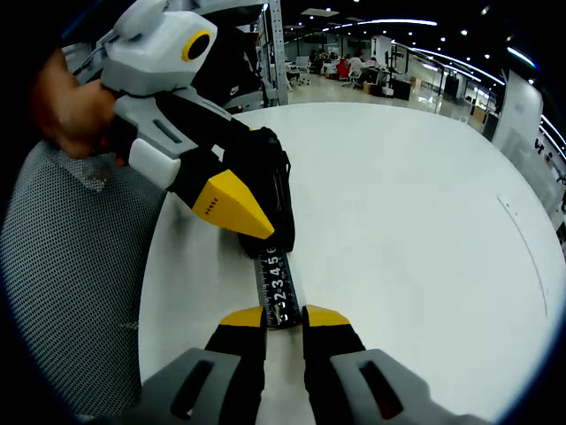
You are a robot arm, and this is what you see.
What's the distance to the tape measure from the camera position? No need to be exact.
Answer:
Roughly 12 centimeters
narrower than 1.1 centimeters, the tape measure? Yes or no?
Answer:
No
